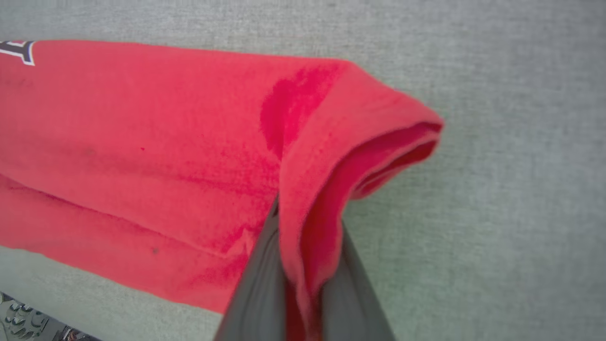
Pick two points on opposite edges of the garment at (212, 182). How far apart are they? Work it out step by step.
True size ≈ 13.8 cm
Edge pixels: (203, 307), (223, 52)
Size in the image = √((223 − 203)² + (307 − 52)²) = 256 px
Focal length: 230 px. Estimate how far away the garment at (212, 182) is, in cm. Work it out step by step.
Distance = focal length × true size / size in the image = 230 × 13.8 / 256 = 12.4 cm
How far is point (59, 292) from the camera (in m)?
0.159
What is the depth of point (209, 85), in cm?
11.6
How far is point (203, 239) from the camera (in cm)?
12.0
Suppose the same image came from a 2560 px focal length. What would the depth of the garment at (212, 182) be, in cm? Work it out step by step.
Distance = focal length × true size / size in the image = 2560 × 13.8 / 256 = 138.0 cm
